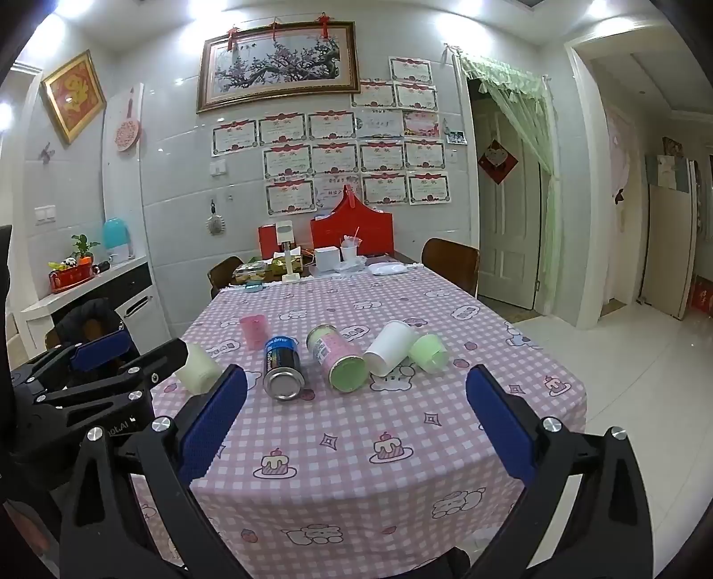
**Question:** how wide would u say the white paper cup at [392, 344] is
**Answer:** Approx. 2.3 inches

**Question:** How long does the white paper cup at [392, 344] measure from end to end?
**Answer:** Approx. 4.1 inches

**Question:** depth of the light green cup at [429, 352]
**Answer:** Approx. 16.9 inches

**Question:** What's the minimum gripper opening that fits around the blue-black can at [283, 382]?
**Answer:** Approx. 2.2 inches

